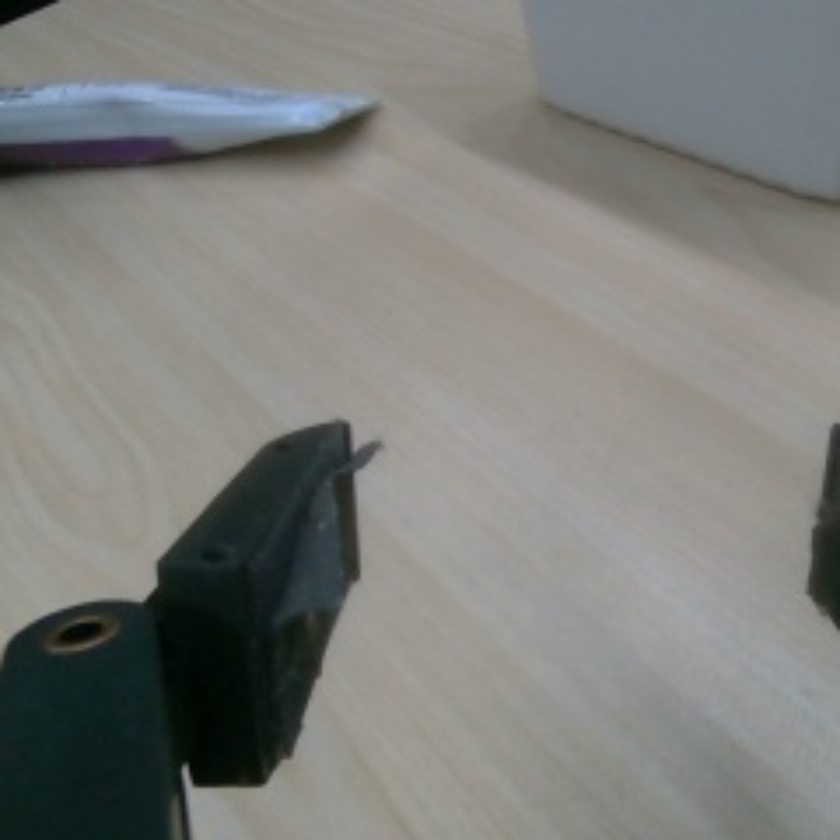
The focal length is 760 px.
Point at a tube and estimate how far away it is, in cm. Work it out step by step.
Position in the image: (89, 124)
Endpoints: (140, 81), (143, 162)
Apparent size = √((143 − 140)² + (162 − 81)²) = 81 px
True size ≈ 3.1 cm
Distance = focal length × true size ÷ apparent size = 760 × 3.1 ÷ 81 = 29.1 cm
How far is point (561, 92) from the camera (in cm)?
28.1
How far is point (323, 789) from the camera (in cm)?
14.8
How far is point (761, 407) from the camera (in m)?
0.189
